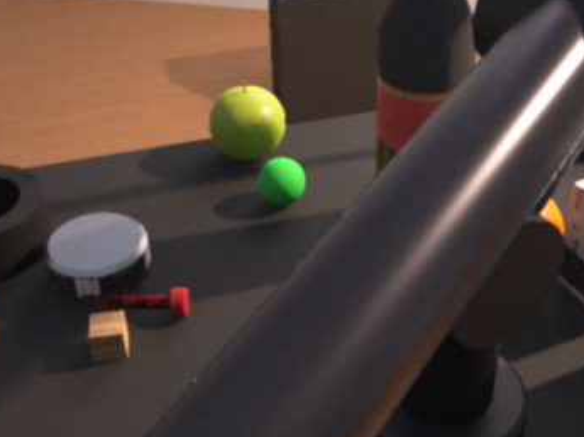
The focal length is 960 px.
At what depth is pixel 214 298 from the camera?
77.8cm

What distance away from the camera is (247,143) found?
0.904 m

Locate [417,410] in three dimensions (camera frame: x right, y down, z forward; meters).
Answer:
(0.080, 0.123, 0.618)

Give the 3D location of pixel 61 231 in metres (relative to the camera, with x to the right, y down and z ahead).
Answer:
(-0.192, 0.011, 0.800)

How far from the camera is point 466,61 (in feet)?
2.386

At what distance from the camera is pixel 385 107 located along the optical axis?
76.1 cm

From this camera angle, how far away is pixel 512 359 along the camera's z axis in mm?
712

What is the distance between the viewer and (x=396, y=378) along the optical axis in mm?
356

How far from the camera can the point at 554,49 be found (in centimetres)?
46.9

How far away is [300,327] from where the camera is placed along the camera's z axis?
1.131 ft

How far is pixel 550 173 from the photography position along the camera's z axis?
446mm

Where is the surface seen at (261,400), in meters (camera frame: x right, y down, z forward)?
(-0.010, 0.061, 0.322)
